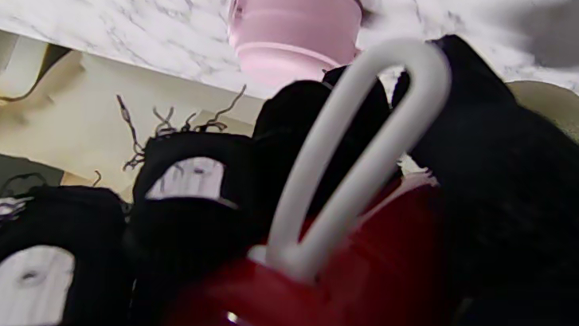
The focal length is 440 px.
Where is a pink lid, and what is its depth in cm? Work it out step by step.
Location: (295, 26)
Edges: (230, 44), (363, 6)
Apparent size = √((363 - 230)² + (44 - 6)²) = 138 px
True size ≈ 7.2 cm
Distance from the camera = focal length × true size / apparent size = 440 × 7.2 / 138 = 23.0 cm
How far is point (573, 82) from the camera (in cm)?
26.6
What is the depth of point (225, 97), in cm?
60.1
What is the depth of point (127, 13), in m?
0.334
